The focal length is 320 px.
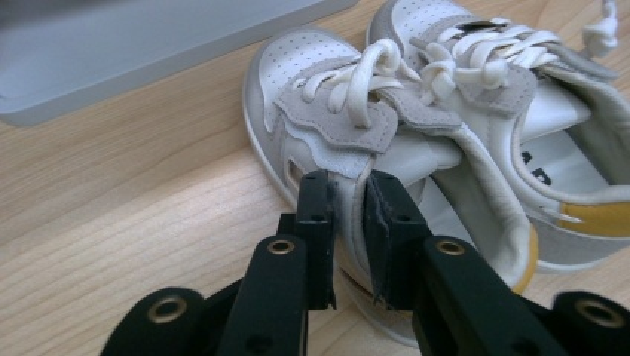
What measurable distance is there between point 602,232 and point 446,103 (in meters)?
0.063

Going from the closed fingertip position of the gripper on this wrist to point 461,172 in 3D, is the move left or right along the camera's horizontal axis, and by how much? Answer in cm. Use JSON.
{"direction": "right", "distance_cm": 4.3}

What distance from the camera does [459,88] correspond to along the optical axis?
0.358ft

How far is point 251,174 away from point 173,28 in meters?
0.109

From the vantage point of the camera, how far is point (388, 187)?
9.1 cm

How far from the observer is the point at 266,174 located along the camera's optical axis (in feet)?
0.560

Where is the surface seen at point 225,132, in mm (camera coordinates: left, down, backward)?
(50, -26, -180)

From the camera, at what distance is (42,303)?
0.145 metres

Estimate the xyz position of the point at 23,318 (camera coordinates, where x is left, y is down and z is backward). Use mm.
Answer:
(129, 62, -142)

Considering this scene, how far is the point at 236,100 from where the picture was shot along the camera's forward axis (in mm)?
189

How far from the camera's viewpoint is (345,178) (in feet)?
0.325

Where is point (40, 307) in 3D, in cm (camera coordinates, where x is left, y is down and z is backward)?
(12.3, 5.8, -14.4)

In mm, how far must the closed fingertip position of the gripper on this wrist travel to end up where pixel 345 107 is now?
32

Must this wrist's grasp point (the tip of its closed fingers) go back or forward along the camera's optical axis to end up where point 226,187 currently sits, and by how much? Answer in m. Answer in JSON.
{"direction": "forward", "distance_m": 0.054}

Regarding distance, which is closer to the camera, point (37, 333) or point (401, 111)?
point (401, 111)

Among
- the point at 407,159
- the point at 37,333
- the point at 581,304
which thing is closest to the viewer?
the point at 581,304

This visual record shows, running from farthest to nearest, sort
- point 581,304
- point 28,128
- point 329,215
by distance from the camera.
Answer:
point 28,128, point 329,215, point 581,304

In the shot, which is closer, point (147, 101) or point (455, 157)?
point (455, 157)

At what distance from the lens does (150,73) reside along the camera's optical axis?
0.190m

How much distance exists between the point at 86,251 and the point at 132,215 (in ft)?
0.084

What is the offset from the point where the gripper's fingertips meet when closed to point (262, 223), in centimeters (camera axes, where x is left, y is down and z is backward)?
(3.6, 1.5, -4.7)

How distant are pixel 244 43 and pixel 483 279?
0.632ft

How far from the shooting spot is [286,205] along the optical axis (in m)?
0.164

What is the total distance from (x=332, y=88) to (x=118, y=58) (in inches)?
5.73

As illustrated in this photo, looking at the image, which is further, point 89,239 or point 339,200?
point 89,239

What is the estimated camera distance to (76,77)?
0.184 metres

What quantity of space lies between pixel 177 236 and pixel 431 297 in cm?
12.8
